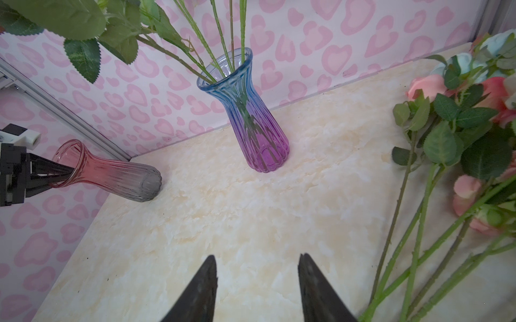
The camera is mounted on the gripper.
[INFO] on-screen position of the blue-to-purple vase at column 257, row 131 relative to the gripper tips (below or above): above
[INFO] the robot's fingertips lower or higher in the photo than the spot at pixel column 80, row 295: higher
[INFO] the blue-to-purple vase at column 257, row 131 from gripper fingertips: 26.9 centimetres
